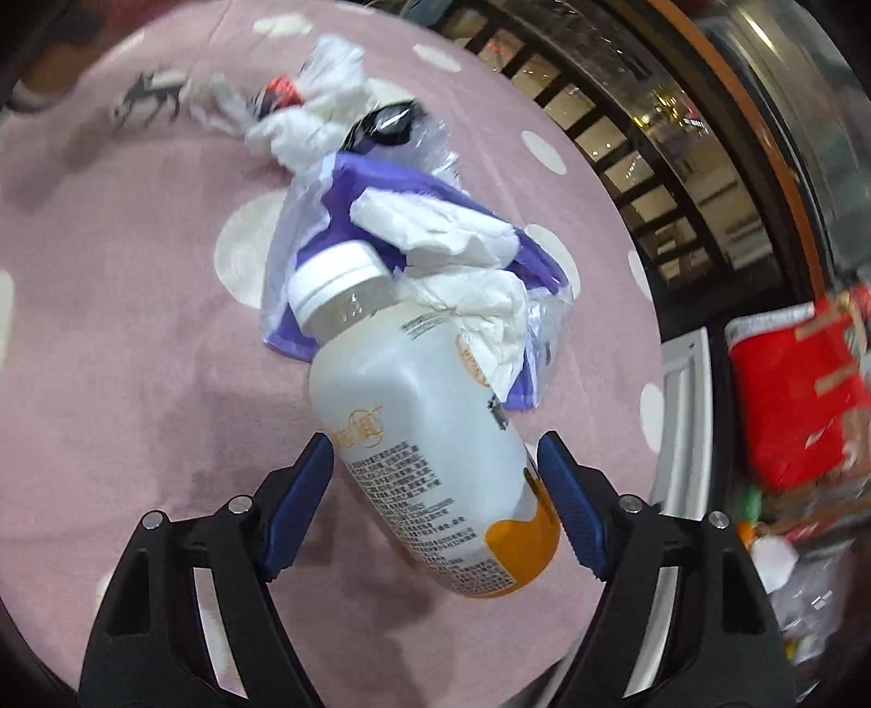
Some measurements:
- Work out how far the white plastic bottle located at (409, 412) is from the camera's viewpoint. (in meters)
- 0.096 m
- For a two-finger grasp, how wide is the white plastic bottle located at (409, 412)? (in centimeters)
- 5.5 cm
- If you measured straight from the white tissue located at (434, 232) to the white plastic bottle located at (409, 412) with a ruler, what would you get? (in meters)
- 0.063 m
